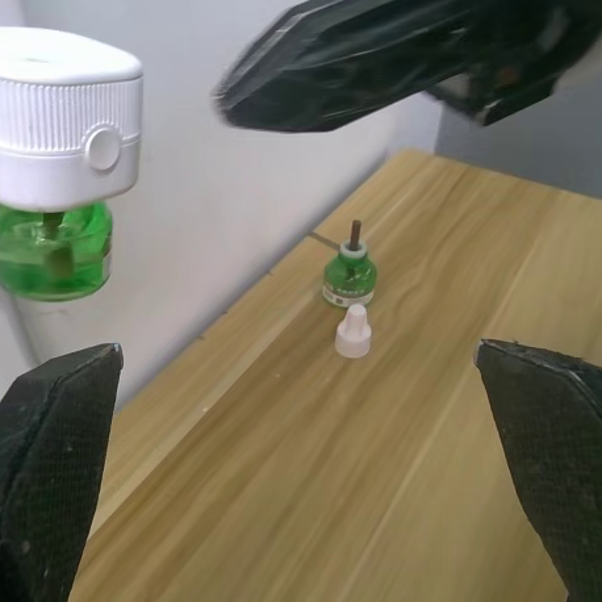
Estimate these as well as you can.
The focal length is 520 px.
[request] Which appears later when sweeping across the photo from right to left, the small white cap seen at (352, 334) or the green liquid bottle seen at (49, 250)?
[reply] The green liquid bottle.
[request] To guide a person at the camera from the small white cap seen at (352, 334) to the green liquid bottle seen at (49, 250), do I say go right or left?
[reply] Left.
[request] If a grayscale depth render shows close things white and distant things black, which would be whiter, the green liquid bottle seen at (49, 250) or the small white cap seen at (352, 334)?
[reply] The green liquid bottle.
